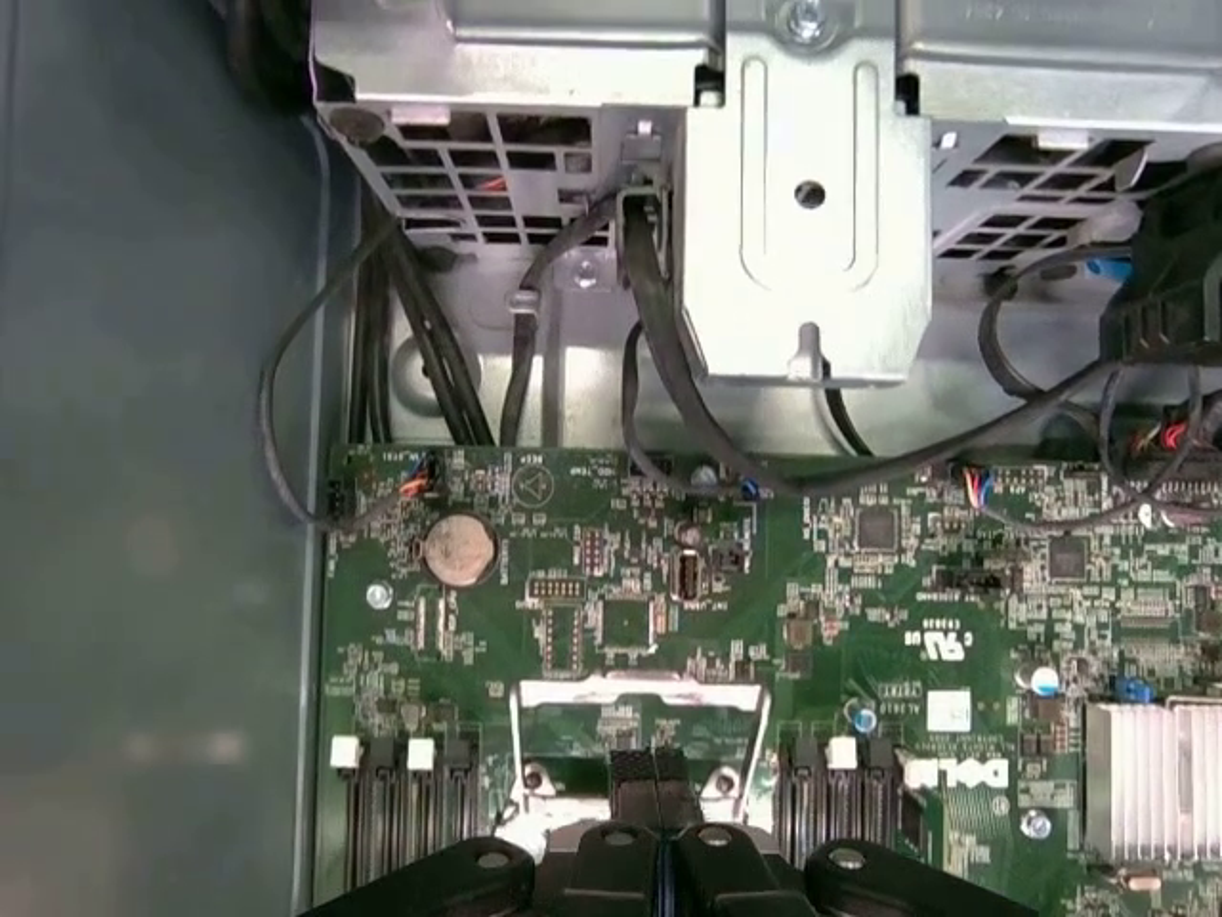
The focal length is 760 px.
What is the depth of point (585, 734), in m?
0.220
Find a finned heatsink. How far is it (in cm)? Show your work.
Location: (1156, 774)
Edges: (1153, 705), (1153, 860)
Size in pixels = 860 - 705 = 155 px
True size: about 4.3 cm
Depth = focal length * true size / size in pixels = 760 * 4.3 / 155 = 21.1 cm
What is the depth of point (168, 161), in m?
0.141
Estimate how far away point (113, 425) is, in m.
0.126
